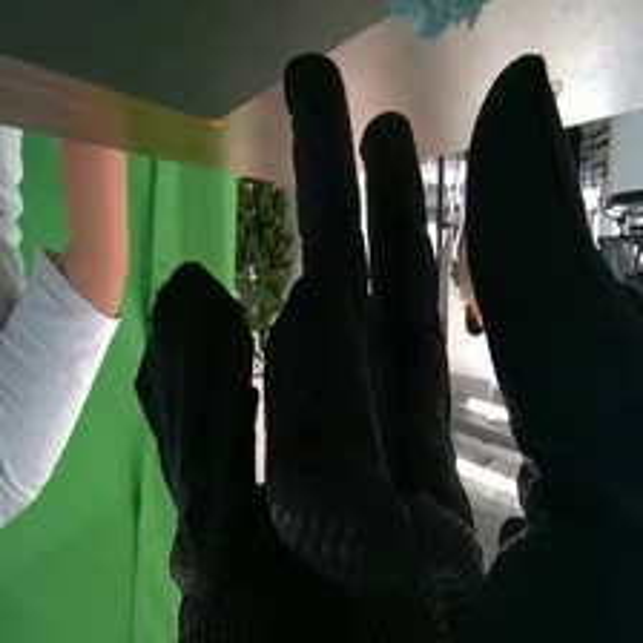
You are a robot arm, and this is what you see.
Measured from the camera, the surface at <124, 426> is 0.947 m away.
In this image, the depth of the surface at <127, 429> is roughly 0.951 m.
The distance between the lens and the surface at <76, 587> is 0.883 m.
